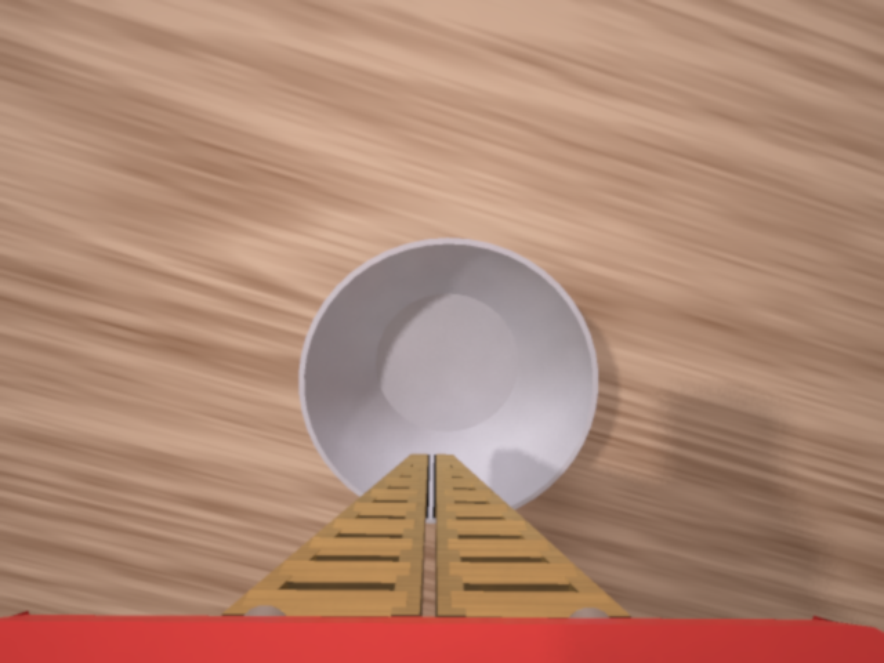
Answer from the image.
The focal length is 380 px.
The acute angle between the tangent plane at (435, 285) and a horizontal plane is 54°.
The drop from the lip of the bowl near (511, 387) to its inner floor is 0.031 metres.
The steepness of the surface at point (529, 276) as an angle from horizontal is 69°.
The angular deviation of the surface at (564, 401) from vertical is 27°.
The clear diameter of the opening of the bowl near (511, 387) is 0.092 metres.
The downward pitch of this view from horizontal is 79°.
